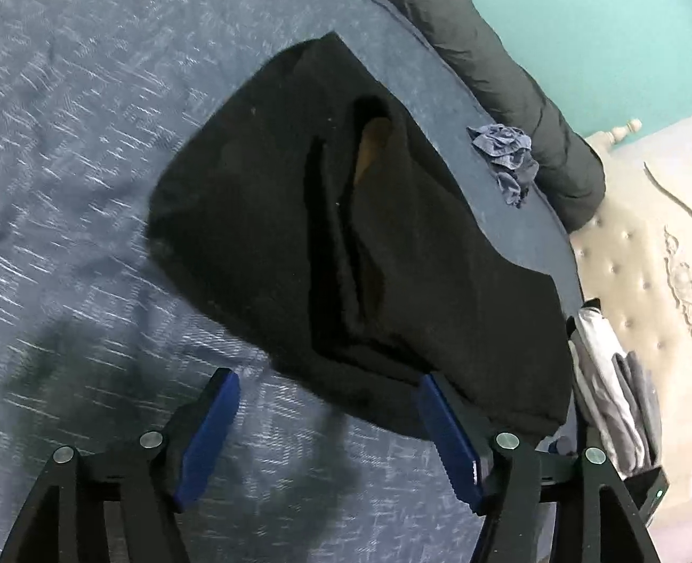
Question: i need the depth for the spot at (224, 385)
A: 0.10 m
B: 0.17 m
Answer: A

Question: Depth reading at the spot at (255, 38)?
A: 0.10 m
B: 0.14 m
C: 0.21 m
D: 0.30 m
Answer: C

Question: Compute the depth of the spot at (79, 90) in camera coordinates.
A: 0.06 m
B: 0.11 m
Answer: B

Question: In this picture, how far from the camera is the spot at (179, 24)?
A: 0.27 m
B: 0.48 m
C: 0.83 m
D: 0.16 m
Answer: D

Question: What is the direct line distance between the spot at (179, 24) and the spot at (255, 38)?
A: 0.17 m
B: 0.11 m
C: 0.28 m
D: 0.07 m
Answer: D

